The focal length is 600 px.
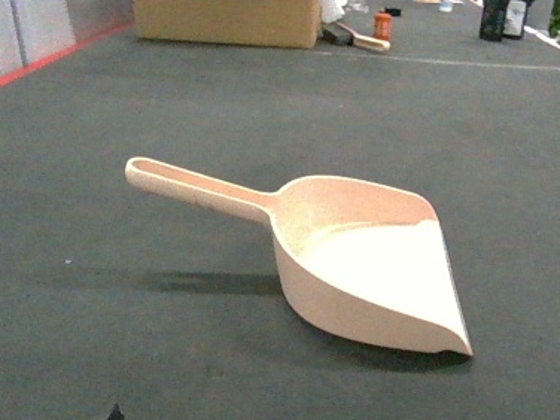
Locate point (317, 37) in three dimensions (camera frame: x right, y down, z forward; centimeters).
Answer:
(11.3, -49.0, 175.2)

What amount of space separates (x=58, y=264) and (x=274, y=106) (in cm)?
61.9

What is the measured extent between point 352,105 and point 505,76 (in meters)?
0.502

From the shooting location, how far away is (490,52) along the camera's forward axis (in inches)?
67.23

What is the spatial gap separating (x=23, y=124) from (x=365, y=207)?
0.606 m

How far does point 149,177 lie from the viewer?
50.1 cm

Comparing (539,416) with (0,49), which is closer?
(539,416)

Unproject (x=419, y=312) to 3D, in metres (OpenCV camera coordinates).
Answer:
(0.117, 0.085, 0.485)

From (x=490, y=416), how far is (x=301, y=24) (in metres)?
1.390

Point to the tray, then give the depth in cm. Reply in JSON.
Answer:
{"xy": [361, 261], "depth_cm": 56.4}

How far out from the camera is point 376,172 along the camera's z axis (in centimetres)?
80.8

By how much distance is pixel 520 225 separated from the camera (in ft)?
2.156

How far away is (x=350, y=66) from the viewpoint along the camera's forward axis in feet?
4.773

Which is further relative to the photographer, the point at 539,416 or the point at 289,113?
the point at 289,113

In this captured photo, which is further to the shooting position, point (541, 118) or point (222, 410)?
point (541, 118)

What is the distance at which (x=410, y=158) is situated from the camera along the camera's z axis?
2.811ft

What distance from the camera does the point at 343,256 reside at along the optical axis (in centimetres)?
57.3

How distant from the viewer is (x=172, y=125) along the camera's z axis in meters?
0.982
